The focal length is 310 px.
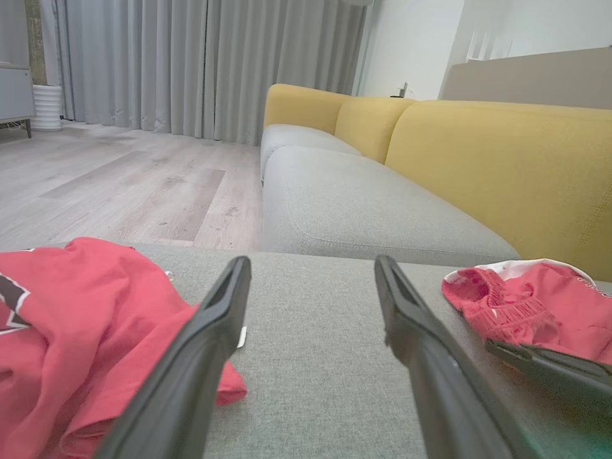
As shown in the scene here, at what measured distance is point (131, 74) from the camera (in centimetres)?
313.6

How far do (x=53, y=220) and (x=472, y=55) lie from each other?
6.895 ft

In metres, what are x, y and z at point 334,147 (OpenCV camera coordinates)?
(0.155, -0.444, 1.709)

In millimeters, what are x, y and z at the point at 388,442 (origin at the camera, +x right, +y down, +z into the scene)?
(52, 134, 186)

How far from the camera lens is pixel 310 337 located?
0.862 feet

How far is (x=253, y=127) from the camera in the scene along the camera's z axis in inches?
137.51

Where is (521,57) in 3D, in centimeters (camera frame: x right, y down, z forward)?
(86.0, -68.9, 122.2)

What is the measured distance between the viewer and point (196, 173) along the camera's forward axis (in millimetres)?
2108

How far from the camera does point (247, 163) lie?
8.510 ft

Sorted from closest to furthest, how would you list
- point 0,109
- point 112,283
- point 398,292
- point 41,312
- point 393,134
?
point 398,292 → point 41,312 → point 112,283 → point 393,134 → point 0,109

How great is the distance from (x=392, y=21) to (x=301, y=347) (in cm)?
298.8

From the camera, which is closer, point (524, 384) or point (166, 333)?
point (166, 333)

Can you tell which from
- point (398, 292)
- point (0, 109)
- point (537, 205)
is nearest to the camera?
point (398, 292)

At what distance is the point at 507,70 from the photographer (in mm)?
1288

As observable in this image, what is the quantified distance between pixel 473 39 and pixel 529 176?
126.9 cm

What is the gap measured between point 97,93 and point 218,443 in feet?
12.796

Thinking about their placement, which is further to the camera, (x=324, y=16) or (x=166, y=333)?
(x=324, y=16)

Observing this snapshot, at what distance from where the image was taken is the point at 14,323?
0.552ft

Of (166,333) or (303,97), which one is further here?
(303,97)

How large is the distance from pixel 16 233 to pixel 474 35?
7.356ft

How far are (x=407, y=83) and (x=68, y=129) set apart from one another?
114.60 inches

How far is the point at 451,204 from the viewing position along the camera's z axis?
95.0 centimetres

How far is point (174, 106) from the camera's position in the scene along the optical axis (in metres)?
3.304
